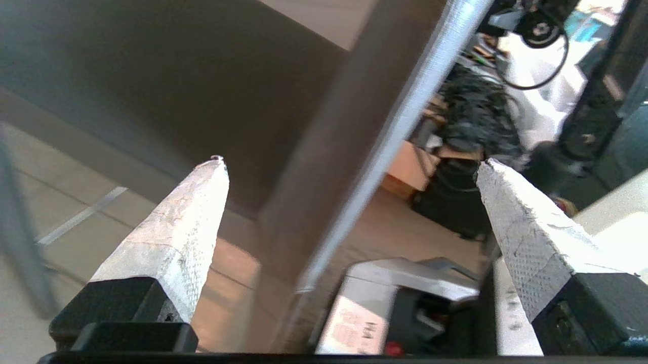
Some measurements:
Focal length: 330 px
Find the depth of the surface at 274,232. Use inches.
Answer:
Approx. 9.5 inches.
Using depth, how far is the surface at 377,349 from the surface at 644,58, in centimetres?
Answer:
Approx. 56.0 centimetres.
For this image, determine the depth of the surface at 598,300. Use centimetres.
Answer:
Approx. 6.9 centimetres.
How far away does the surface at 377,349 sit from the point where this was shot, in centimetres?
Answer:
Approx. 54.4 centimetres.
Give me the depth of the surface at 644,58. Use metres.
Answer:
Approx. 0.424 metres.
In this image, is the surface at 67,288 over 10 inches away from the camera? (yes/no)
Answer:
Yes.
